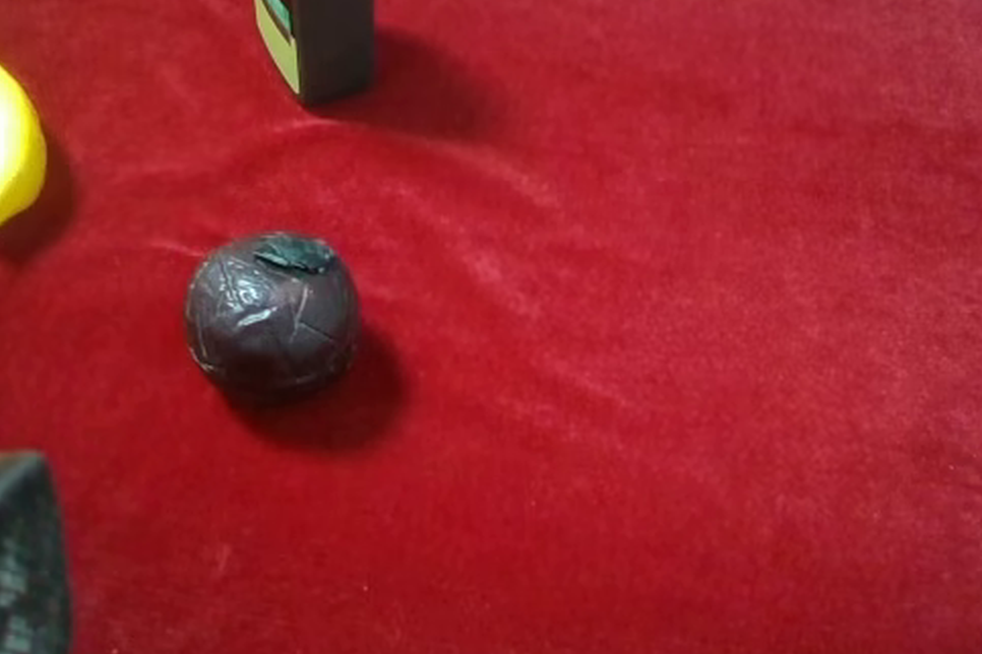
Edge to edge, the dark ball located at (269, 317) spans 57 mm.
